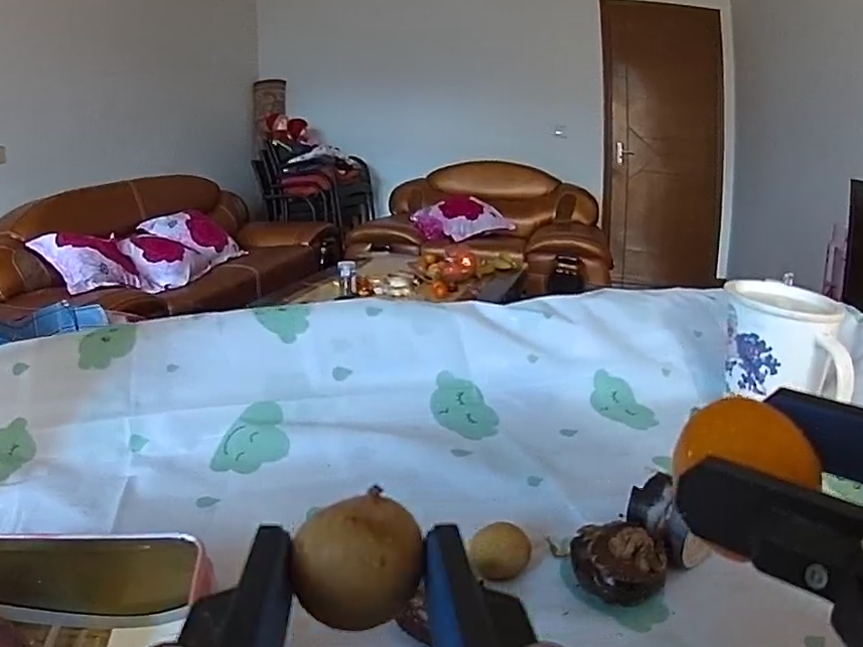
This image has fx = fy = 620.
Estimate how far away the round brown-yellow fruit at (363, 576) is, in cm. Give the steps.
Real span ≈ 2.4 cm
Endpoints: (331, 504), (384, 622)
Span in the image = √((384 - 331)² + (622 - 504)²) = 129 px
Depth = focal length · real span / span in the image = 620 · 2.4 / 129 = 11.5 cm
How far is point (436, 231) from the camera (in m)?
3.409
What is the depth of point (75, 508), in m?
0.315
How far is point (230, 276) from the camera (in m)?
2.741
